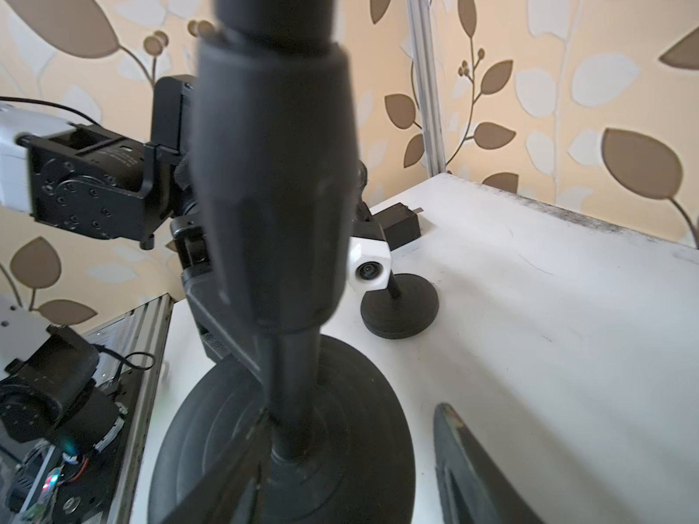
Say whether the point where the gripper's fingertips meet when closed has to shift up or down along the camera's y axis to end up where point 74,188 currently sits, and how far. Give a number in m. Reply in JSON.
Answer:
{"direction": "up", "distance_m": 0.098}

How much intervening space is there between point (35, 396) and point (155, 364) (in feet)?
0.581

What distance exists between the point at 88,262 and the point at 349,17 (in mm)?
715

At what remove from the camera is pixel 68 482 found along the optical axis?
345 millimetres

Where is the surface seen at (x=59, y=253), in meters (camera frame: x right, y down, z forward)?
(-0.576, -0.016, 0.578)

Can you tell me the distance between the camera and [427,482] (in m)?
0.258

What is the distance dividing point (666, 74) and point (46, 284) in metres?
1.045

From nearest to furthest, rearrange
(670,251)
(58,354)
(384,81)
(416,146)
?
(58,354) < (670,251) < (384,81) < (416,146)

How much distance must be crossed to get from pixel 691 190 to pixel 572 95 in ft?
0.620

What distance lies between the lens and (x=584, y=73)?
16.16 inches

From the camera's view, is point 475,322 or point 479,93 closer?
point 475,322

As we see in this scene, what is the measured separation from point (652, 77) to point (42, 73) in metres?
0.875

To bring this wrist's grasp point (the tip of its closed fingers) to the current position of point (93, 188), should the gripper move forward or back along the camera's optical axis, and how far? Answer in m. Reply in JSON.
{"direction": "forward", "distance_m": 0.112}

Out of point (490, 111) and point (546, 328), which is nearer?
point (546, 328)

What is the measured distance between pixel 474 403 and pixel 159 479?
272mm

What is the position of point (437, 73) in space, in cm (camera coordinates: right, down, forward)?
(20.1, -40.1, 66.2)

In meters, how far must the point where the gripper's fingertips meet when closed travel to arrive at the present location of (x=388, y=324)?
0.307

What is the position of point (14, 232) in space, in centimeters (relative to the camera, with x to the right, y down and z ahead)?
(-62.1, -5.0, 53.9)

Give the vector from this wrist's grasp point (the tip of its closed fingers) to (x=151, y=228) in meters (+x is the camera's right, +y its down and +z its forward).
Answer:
(-0.160, -0.074, 0.139)

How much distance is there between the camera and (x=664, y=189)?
38.4cm

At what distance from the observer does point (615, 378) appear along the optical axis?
27.8 cm

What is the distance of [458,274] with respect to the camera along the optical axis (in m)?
0.448

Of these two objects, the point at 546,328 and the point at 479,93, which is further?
the point at 479,93

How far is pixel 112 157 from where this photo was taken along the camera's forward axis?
21.8 centimetres

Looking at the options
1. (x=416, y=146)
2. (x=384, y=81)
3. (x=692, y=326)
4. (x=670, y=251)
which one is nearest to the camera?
(x=692, y=326)

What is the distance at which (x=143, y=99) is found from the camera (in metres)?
0.528

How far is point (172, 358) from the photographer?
49.4cm
